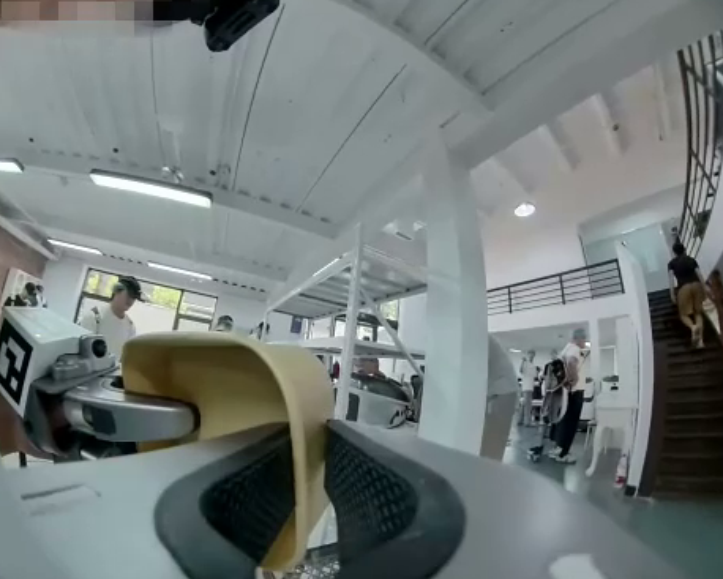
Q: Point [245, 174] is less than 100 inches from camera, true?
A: yes
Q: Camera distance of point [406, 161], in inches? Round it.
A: It's roughly 71 inches from the lens.
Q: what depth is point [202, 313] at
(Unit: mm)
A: I'd estimate 4401 millimeters.
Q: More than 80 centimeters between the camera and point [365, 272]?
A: yes
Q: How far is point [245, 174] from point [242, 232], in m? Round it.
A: Straight line: 1.23 meters.
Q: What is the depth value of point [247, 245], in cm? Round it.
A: Close to 337 centimeters.
